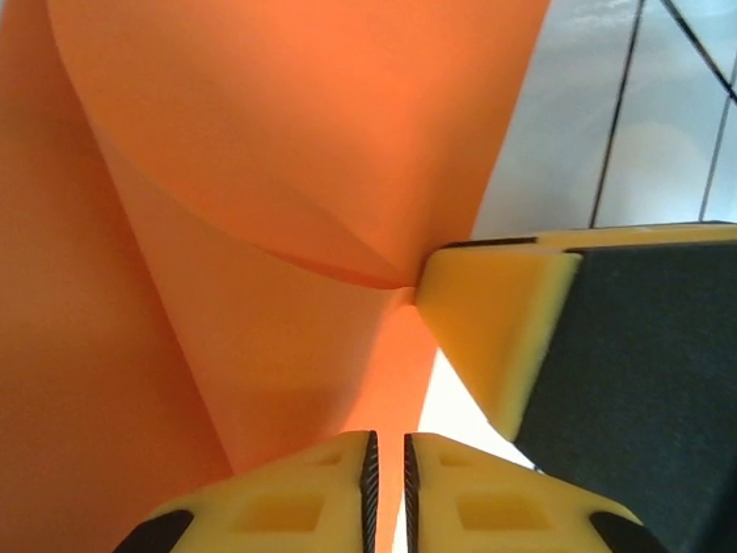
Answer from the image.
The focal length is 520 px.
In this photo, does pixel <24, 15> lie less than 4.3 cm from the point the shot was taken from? No
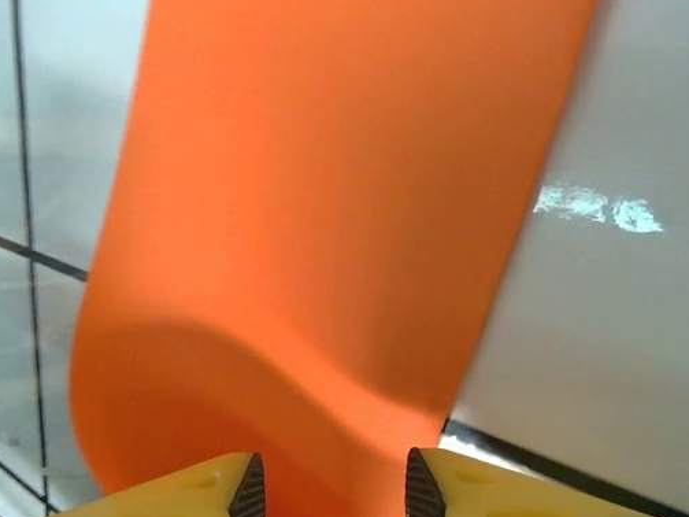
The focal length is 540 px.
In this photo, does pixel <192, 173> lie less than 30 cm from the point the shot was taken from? Yes
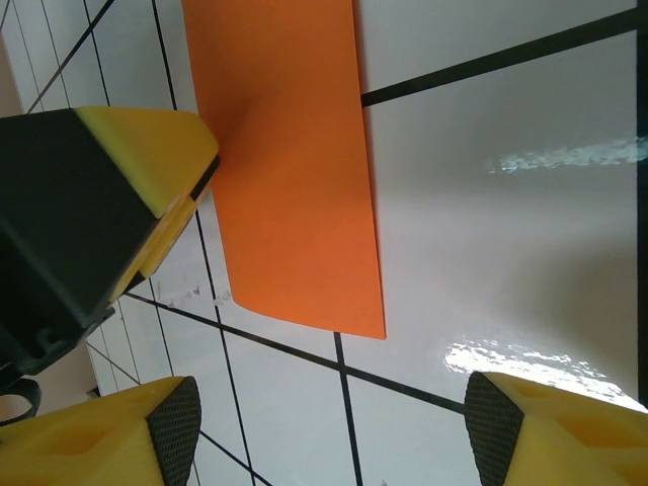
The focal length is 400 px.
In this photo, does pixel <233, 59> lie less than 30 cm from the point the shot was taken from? Yes
